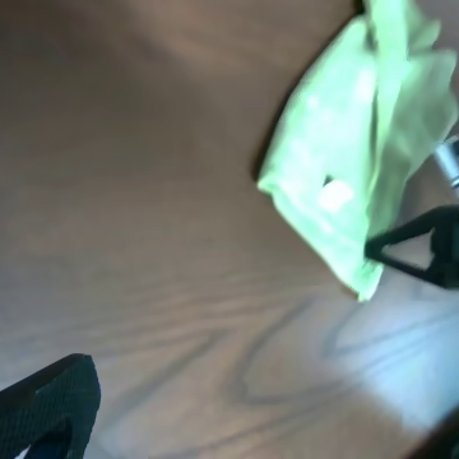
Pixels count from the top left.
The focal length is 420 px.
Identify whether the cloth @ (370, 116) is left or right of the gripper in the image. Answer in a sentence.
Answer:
In this image, the cloth sits on the gripper's right.
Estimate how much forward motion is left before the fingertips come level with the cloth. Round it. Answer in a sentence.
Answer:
The gripper's remaining advance to be level with the cloth is 32 cm.
